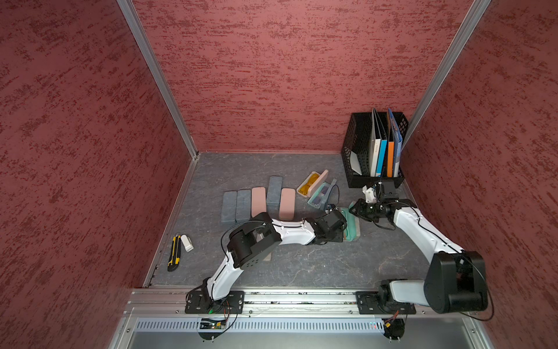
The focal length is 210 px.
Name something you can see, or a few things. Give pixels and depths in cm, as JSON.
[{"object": "closed grey glasses case", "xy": [230, 198], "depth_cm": 99.9}, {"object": "black mesh file holder", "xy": [355, 153], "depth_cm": 121.9}, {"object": "white book", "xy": [374, 147], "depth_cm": 89.7}, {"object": "blue book", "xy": [397, 145], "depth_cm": 86.7}, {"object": "orange book", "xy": [390, 147], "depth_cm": 89.4}, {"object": "cyan book", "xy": [381, 163], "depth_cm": 96.2}]
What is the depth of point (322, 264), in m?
0.843
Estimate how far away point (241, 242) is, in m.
0.528
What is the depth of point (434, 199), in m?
0.940
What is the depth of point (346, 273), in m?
0.826
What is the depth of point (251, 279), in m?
0.808
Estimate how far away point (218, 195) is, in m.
1.050
